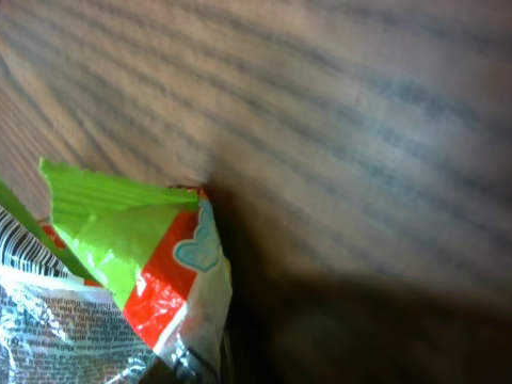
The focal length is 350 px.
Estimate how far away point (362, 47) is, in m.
0.062
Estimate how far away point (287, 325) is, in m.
0.085
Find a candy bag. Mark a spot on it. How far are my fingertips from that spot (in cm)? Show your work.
Where the fingertips would meet: at (211, 317), depth ≈ 9.5 cm
Candy bag: at (136, 228), depth ≈ 6.8 cm
Ahead = object depth - fingertip depth = 6.8 - 9.5 = -2.7 cm
Right of the fingertips ≈ -1.5 cm
Down from the fingertips ≈ -2.7 cm
Total distance = √(ahead² + right² + down²) = √((-2.7)² + (-1.5)² + (-2.7)²) = 4.1 cm
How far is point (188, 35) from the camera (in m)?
0.084
